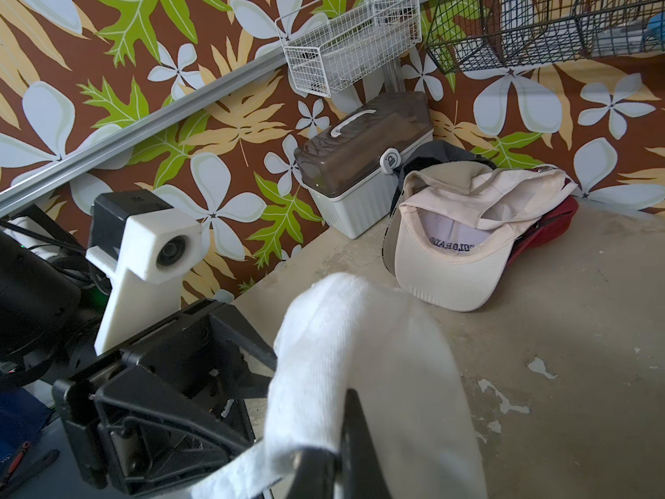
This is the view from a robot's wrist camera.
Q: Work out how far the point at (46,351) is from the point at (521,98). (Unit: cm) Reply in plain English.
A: Measured in 3D, the distance from the point at (46,351) to the point at (521,98) is 76.6 cm.
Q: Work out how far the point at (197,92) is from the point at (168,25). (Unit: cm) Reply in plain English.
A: Measured in 3D, the distance from the point at (197,92) to the point at (168,25) is 10.9 cm.
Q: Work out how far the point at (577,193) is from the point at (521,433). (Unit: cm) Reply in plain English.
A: Measured in 3D, the distance from the point at (577,193) to the point at (521,433) is 48.2 cm.
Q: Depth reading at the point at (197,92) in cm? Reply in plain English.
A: The camera depth at the point at (197,92) is 55.1 cm.
